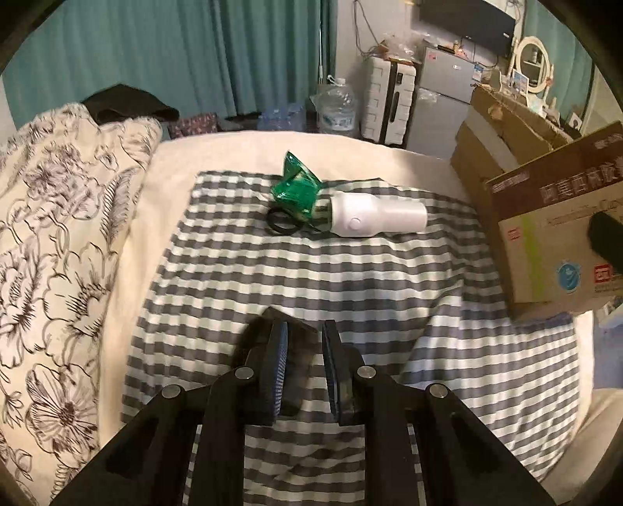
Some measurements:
Distance, the white suitcase at (384,103) to point (259,239)? Report lengths in centimeters. 138.6
How far apart are point (359,135) and the cream mattress at (241,152) in real space, point to point? Report lengths in centimeters. 138.2
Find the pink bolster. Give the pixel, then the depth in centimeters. Not found
For point (110,225) and point (124,182), whose distance to the camera is larger? point (124,182)
